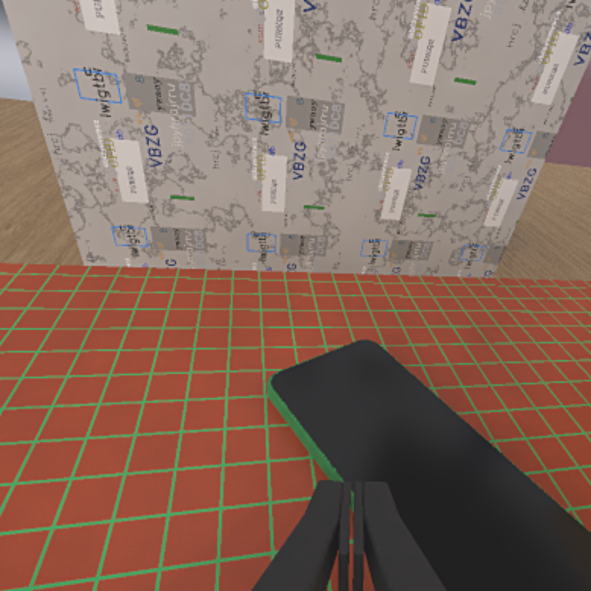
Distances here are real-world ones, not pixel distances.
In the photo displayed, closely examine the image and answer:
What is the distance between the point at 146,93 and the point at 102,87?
4.9cm

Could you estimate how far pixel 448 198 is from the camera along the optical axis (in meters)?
0.638

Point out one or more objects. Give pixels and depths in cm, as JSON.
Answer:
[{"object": "phone", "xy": [455, 508], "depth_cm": 13.7}]

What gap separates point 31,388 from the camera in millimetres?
190

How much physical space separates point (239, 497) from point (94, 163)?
55.3cm

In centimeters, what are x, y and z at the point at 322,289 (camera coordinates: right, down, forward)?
(2.1, -0.3, 28.0)

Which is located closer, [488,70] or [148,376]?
[148,376]

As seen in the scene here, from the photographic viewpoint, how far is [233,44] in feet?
1.676

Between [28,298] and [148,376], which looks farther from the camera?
[28,298]

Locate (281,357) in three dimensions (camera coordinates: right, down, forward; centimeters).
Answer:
(-0.7, 3.6, 21.7)

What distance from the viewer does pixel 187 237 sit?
0.643 meters

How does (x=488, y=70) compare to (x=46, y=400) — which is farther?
(x=488, y=70)

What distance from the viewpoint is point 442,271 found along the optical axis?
718 mm

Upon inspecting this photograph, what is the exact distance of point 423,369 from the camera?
0.214 m

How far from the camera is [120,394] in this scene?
189 mm

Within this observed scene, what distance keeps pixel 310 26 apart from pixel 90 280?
0.425 metres

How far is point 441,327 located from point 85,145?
0.528m

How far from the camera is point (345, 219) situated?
645 millimetres
